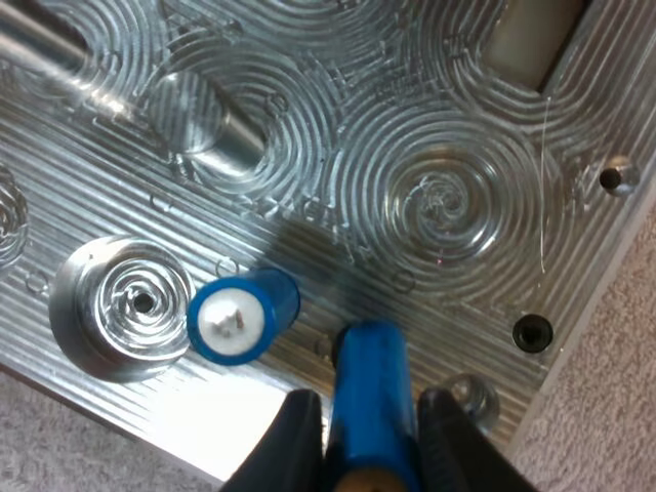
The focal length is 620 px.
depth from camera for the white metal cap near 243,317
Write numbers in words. one hundred twenty-five millimetres
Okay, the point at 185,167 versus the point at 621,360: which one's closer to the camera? the point at 185,167
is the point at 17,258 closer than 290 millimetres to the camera yep
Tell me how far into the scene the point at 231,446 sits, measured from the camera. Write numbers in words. one hundred seventy-four millimetres
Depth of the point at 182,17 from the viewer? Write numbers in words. one hundred sixty-nine millimetres
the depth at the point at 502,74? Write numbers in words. one hundred sixty-seven millimetres
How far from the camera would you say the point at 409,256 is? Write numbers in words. one hundred seventy millimetres
